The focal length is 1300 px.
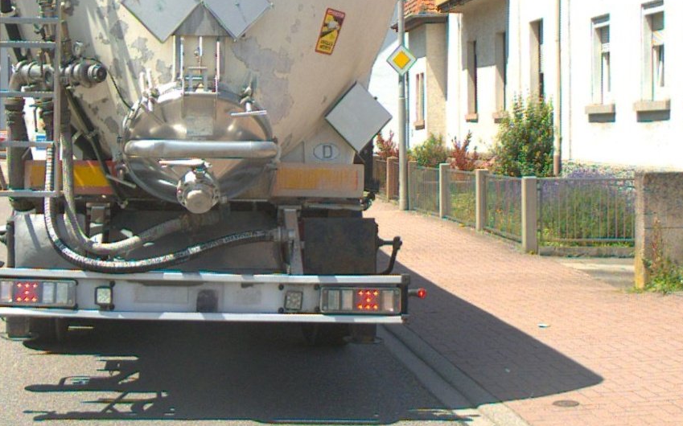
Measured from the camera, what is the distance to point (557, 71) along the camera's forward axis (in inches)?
975

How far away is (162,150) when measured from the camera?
21.7 feet

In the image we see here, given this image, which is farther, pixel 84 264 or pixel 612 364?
pixel 612 364

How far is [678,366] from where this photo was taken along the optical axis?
8636 mm

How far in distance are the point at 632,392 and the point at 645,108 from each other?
1341cm

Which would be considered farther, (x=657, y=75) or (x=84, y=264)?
(x=657, y=75)

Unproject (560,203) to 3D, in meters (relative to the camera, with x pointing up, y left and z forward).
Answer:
(0.13, -2.94, 18.06)

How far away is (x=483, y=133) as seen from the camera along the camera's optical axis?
102 feet

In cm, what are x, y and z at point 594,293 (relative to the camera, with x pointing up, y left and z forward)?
(-71, -232, 1242)

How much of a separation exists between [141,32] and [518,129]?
18.7m

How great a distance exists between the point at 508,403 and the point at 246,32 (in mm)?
2584

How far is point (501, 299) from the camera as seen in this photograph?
1213cm

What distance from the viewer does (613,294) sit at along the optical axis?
40.1 feet

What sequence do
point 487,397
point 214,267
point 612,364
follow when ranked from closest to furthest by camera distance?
point 214,267, point 487,397, point 612,364

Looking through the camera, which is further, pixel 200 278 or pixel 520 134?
pixel 520 134

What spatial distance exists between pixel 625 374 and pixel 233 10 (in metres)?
3.40

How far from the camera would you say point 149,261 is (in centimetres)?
746

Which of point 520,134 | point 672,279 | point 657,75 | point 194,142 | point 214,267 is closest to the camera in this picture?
point 194,142

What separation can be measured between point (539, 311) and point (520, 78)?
16.9m

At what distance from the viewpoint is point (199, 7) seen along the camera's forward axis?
689cm

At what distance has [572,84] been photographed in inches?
959

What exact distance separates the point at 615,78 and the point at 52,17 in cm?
1661

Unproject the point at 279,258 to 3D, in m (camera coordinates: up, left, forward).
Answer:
(-0.25, 0.36, 7.59)
